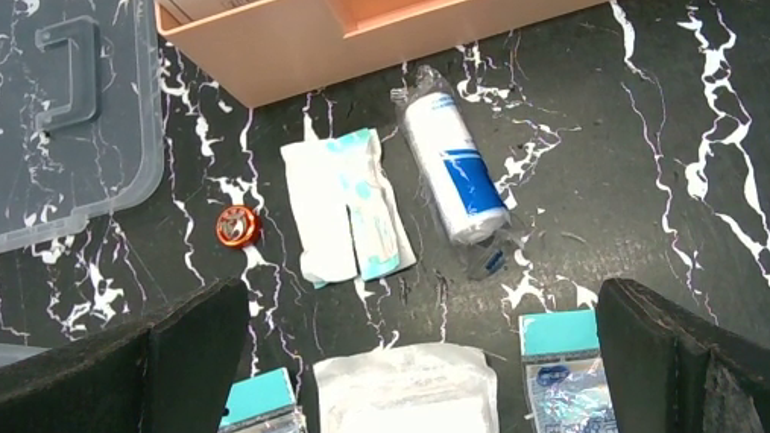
### What is the lateral distance, with direction, from the gripper tips to the lid at <63, 75>? Answer in a sentence.
The TCP must translate sideways to align with the lid at <63, 75>, by 258 millimeters to the left.

### Is the lid at <63, 75> still farther away than 550 millimeters along the line the tool tip is pointing?
nope

